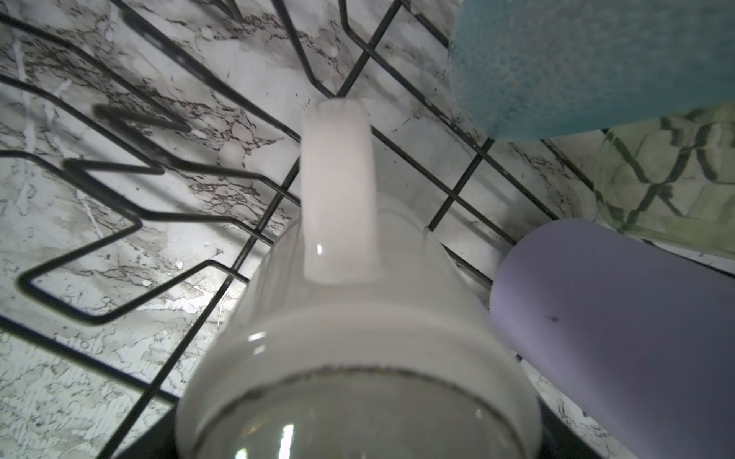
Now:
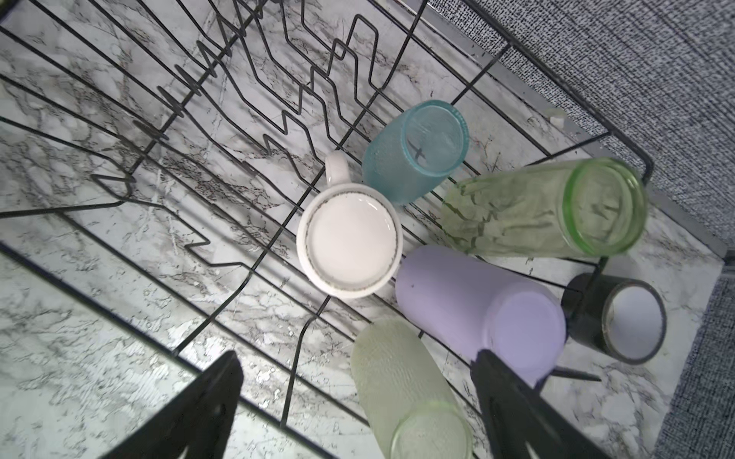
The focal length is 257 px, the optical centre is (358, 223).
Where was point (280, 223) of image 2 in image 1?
[280, 177]
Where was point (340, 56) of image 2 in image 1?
out of view
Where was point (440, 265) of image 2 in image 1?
[658, 301]
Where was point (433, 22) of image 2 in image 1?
out of view
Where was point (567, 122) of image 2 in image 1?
out of view
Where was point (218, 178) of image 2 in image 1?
[146, 86]
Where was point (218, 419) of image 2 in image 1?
on the gripper
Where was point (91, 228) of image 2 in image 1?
out of view
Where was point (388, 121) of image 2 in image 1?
out of view
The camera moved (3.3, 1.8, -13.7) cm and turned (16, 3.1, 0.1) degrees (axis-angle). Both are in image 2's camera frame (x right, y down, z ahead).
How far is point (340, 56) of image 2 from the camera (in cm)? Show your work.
Match in image 1: out of view, so can't triangulate
Depth by eye: about 30.5 cm
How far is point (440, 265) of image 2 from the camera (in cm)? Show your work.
Match in image 1: (658, 301)
Lens distortion: small
Corrected for the turn = (658, 301) rotated by (-16, -3.1, -0.1) degrees = (663, 380)
Shift in x = 663 - 440 = 223 px
Pixels from centre = 663 - 358 = 305 px
Depth = (focal length * move right - pixels from centre * move ahead) / shift = (257 * 3.3 - 305 * (-13.7)) / 223 = (848.1 - (-4178.5)) / 223 = 5026.6 / 223 = 22.5 cm
